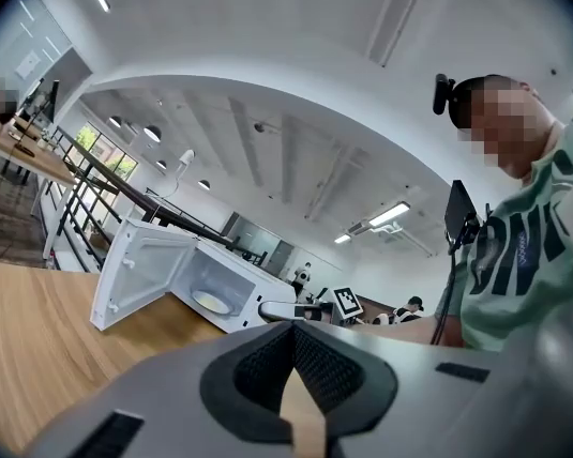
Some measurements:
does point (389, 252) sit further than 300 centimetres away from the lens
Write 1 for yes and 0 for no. 1
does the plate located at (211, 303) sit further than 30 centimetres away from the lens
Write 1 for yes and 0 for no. 1
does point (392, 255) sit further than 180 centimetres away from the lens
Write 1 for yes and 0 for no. 1
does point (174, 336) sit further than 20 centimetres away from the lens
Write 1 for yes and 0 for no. 1
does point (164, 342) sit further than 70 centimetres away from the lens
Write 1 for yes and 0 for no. 0
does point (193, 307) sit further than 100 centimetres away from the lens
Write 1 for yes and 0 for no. 0
